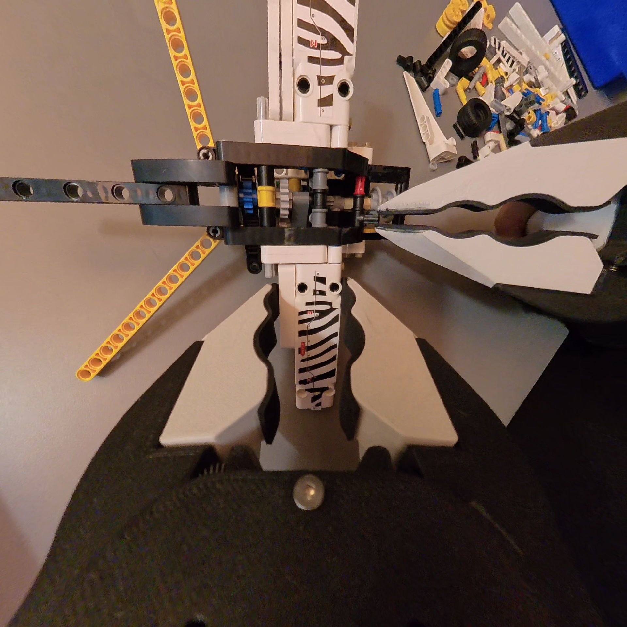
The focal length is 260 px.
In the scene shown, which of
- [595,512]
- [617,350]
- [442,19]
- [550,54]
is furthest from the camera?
[550,54]

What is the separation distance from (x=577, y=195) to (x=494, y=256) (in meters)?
0.037

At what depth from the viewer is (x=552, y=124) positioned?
284 millimetres

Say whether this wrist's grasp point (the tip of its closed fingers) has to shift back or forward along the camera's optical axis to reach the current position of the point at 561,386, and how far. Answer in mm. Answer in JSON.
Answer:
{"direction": "forward", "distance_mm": 77}

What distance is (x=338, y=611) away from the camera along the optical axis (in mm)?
38

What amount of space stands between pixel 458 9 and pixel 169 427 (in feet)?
1.317

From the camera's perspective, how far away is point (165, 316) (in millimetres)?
152

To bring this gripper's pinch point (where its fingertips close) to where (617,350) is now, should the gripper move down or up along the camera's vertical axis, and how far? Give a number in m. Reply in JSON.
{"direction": "down", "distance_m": 0.046}

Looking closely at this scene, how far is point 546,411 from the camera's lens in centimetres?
22.1

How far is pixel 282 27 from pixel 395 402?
0.134m

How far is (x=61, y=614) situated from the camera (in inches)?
1.48

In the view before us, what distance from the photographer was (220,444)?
63 millimetres

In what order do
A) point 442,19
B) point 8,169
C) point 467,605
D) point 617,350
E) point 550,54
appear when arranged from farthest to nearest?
1. point 550,54
2. point 442,19
3. point 617,350
4. point 8,169
5. point 467,605

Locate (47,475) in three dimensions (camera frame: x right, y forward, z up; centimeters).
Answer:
(-12.8, 12.7, -7.8)

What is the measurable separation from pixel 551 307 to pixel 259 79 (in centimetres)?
23.6

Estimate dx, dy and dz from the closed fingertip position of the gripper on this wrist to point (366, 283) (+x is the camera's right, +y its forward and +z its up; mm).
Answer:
(40, 44, 8)

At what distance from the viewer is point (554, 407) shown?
0.723 ft

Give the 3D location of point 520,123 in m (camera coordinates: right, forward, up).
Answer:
(0.204, 0.259, 0.187)

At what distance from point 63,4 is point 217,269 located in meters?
0.180

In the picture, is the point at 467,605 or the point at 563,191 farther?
the point at 563,191

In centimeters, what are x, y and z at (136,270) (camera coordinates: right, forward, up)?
(-10.2, 15.0, 2.5)

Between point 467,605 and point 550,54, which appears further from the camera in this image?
point 550,54

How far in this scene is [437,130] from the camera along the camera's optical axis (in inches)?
9.24

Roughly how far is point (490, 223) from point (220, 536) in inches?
11.63

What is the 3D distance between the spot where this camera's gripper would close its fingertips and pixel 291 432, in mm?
91

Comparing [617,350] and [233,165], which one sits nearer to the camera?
[233,165]

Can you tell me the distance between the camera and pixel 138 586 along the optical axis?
0.040 m
